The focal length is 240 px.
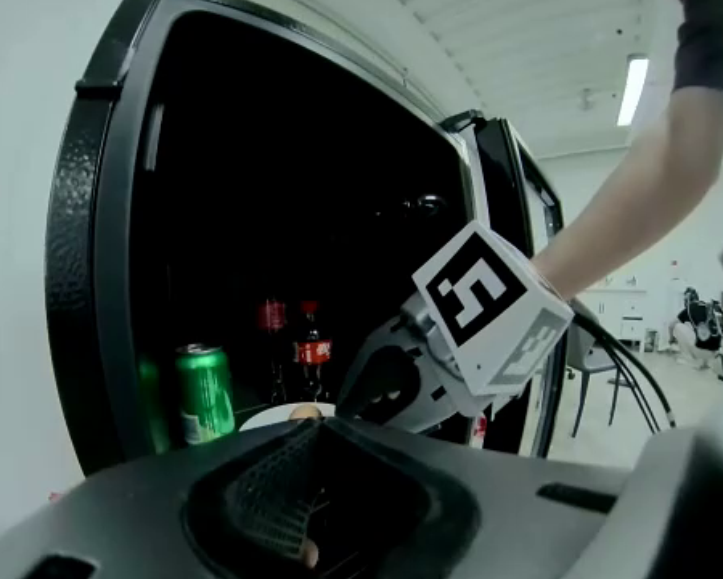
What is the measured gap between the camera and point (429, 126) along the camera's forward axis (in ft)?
0.797

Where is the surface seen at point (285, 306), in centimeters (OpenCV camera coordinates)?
(-12.7, 2.8, 39.1)

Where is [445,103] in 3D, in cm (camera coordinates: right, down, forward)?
(91.2, -187.5, 212.5)

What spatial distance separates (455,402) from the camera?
16.9cm

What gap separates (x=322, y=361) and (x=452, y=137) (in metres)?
0.354

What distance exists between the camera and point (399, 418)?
0.193m

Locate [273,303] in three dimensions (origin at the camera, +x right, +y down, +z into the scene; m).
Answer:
(-0.142, 0.022, 0.375)

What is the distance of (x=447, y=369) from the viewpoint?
0.580 feet

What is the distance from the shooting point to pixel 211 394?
8.67 inches

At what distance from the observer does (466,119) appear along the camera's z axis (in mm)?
266

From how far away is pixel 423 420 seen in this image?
182 mm

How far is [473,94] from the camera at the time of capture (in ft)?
7.568

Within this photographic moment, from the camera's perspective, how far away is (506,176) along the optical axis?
26.8 centimetres
